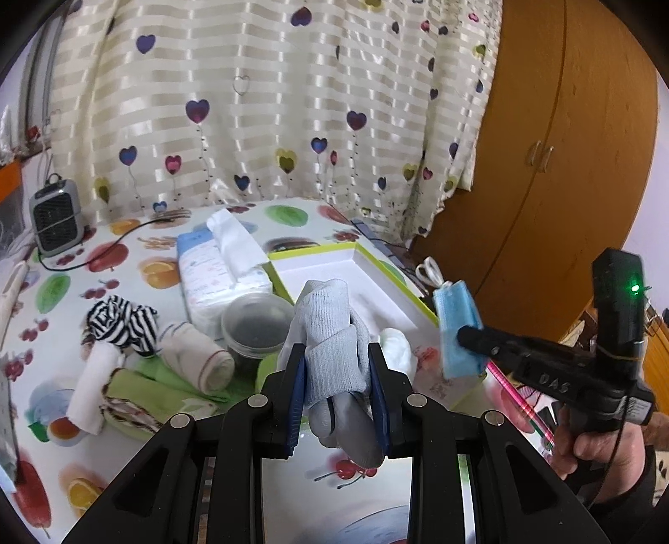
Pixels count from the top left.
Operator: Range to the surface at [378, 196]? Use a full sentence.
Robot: From the viewpoint of this photo, the surface at [378, 196] is 0.890 m away.
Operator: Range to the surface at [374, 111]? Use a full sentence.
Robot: From the viewpoint of this photo, the surface at [374, 111] is 0.693 m away.
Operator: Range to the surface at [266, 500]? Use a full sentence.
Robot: From the viewpoint of this photo, the surface at [266, 500] is 0.138 m away.
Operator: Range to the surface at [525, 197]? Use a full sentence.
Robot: From the viewpoint of this photo, the surface at [525, 197] is 0.706 m away.
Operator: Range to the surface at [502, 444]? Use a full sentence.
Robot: From the viewpoint of this photo, the surface at [502, 444] is 0.048 m away.
